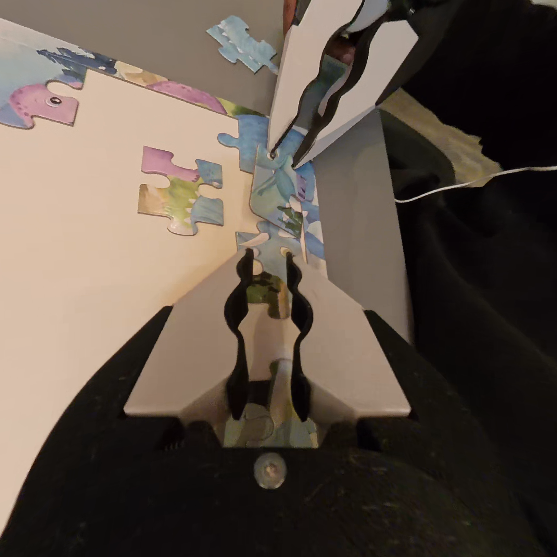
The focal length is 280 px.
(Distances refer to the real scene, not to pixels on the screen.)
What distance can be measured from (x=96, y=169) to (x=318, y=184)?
14.9cm

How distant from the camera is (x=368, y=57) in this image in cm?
16.7

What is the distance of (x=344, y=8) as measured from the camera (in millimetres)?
154

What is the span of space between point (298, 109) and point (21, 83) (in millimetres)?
149

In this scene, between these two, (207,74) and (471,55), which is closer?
(207,74)

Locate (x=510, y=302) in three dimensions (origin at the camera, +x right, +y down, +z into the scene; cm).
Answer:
(15.3, 1.6, 18.4)

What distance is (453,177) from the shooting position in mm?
444

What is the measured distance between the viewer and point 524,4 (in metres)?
0.246

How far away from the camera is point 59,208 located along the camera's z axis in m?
0.133

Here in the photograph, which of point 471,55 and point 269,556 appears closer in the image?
point 269,556

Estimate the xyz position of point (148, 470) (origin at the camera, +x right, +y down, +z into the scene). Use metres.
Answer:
(-0.024, 0.035, 0.049)

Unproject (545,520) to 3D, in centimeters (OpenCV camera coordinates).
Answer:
(13.7, 12.5, 14.2)

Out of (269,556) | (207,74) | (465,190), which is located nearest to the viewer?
(269,556)

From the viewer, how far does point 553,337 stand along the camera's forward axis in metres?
0.170

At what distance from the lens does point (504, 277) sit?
0.627 feet

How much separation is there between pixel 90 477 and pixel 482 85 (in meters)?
0.410

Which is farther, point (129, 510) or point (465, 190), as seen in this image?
point (465, 190)

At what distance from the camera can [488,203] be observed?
0.226 metres

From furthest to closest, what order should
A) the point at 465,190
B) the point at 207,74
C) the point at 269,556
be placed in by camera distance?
the point at 465,190 → the point at 207,74 → the point at 269,556

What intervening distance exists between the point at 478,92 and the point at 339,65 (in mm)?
146

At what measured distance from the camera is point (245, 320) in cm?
15.6

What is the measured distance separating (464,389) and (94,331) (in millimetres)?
208

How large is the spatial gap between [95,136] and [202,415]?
0.541 feet
